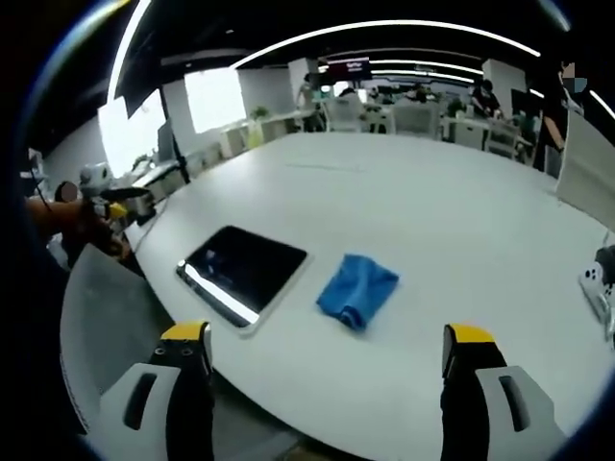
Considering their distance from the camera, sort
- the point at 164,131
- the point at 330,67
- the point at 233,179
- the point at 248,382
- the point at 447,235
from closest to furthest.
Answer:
the point at 248,382 < the point at 447,235 < the point at 233,179 < the point at 164,131 < the point at 330,67

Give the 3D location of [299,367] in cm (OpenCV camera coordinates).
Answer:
(-1.8, 13.9, 18.1)

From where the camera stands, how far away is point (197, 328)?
0.292 feet

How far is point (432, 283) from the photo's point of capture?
0.237 meters

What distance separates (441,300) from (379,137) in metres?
0.920

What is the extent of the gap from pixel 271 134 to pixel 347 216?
4.420 metres

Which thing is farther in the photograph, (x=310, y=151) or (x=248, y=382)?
(x=310, y=151)

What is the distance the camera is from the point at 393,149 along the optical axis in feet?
2.404

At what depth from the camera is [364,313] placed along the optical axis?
7.92 inches

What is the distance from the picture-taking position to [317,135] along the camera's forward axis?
110.7 cm

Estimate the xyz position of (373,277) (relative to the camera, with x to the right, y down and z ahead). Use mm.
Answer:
(72, 53, 248)

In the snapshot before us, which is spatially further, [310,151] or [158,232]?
[310,151]

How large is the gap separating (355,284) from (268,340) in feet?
0.411

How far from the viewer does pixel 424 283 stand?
240 millimetres

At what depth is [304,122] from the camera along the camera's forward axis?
4190mm

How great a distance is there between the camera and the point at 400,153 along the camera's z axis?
68.4 cm

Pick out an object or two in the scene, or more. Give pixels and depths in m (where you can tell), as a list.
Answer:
- crumpled blue cleaning cloth (356, 289): 0.225 m
- dark rectangular mirror (241, 271)
- big white table (432, 230): 0.320 m

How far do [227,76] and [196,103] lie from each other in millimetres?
1253
